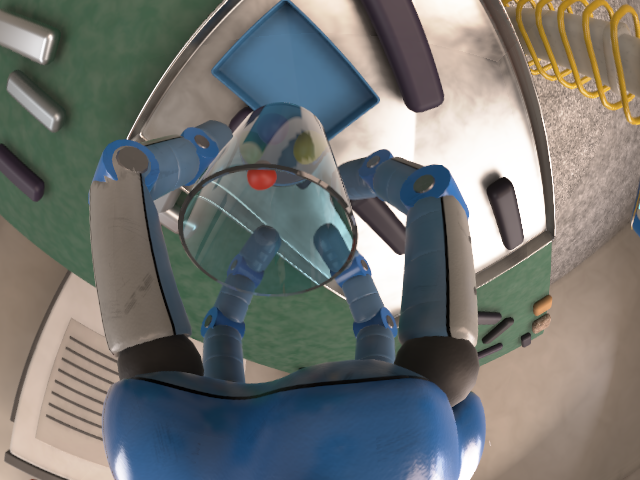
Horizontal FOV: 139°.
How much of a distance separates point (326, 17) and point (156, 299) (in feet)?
1.42

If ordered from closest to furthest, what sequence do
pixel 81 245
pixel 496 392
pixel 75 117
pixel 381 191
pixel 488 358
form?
1. pixel 381 191
2. pixel 75 117
3. pixel 81 245
4. pixel 488 358
5. pixel 496 392

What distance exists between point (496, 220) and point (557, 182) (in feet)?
5.92

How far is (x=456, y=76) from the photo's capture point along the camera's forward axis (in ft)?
1.18

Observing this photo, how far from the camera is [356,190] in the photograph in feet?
0.37

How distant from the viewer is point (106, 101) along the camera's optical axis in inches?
13.42

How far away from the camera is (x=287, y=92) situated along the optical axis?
379 mm

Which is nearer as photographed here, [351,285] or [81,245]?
[351,285]

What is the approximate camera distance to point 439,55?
335 millimetres

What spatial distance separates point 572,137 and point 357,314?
2299 mm

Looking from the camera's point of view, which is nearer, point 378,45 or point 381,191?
point 381,191

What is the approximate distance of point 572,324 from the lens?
7.013 feet

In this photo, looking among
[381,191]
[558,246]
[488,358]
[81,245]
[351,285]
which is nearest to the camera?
[381,191]

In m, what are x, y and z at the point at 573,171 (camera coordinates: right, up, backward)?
(2.108, 0.570, -1.411)

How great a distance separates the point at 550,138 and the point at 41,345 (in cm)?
331.2

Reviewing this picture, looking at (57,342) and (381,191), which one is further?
(57,342)

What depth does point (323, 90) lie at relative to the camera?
38.0cm

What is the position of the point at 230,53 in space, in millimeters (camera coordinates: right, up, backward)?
(-135, 281, -311)

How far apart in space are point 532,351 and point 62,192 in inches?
166.93

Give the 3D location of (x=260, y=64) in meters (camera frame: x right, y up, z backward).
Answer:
(-0.093, 0.275, -0.342)

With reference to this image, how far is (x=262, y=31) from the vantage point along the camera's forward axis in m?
0.30

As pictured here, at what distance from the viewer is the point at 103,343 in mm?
1029

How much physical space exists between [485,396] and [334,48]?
12.638 ft
